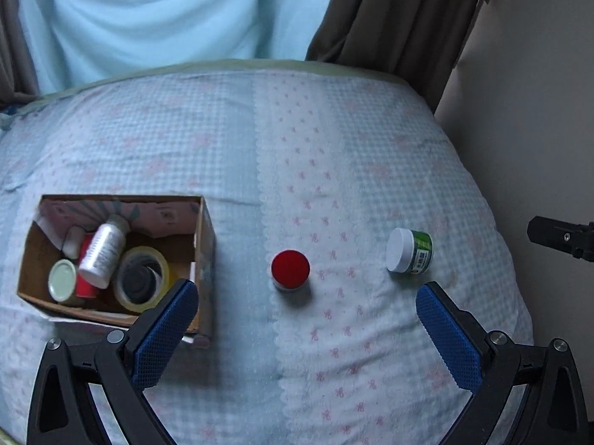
Assess: is the red-capped jar at (290, 268) too wide for a finger spread of 90 mm? Return a boolean.
false
If you use the green-labelled jar at (409, 251) as a reference, is the red-capped jar at (290, 268) on the left or the right in the photo?
left
